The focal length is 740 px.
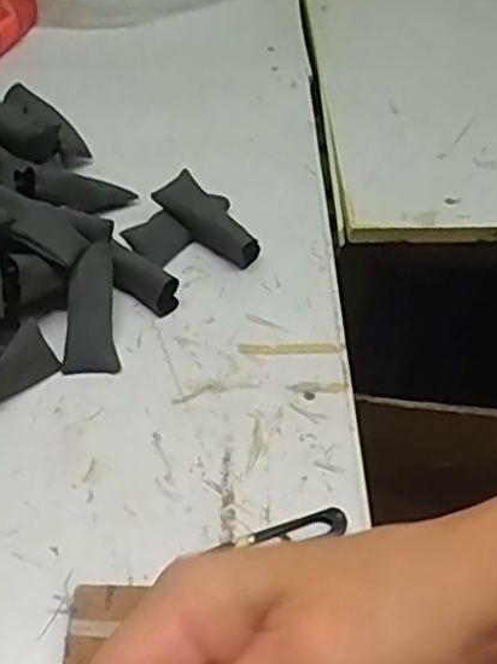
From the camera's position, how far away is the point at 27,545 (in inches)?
17.71

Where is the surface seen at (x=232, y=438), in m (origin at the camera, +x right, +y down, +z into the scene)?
(-0.012, 0.075, 0.507)

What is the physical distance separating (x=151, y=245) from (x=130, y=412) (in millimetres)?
190

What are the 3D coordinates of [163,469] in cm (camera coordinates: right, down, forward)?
(-5.8, 9.3, 49.1)

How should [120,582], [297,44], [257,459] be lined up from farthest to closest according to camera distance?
[297,44] → [257,459] → [120,582]

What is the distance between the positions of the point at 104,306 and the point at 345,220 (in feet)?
0.78

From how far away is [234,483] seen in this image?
485 mm

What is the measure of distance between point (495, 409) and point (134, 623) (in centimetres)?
75.5

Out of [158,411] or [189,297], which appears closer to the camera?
[158,411]

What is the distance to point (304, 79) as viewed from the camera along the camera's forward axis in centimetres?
81.7

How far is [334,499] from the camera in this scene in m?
0.48

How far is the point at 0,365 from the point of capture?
0.52 meters

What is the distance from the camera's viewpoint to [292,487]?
485 mm

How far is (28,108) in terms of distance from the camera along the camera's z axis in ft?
2.34

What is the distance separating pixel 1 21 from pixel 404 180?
1.669 feet

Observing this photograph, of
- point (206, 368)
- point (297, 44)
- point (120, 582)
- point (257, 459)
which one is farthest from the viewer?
point (297, 44)

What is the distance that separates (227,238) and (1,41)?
42.7 cm

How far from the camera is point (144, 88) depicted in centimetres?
77.6

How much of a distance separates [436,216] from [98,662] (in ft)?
1.88

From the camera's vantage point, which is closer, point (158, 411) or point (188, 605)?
point (188, 605)

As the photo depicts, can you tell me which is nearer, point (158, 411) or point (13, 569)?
point (13, 569)

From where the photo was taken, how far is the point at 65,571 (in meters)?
0.44

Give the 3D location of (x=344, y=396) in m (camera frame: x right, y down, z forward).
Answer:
(0.069, 0.048, 0.537)
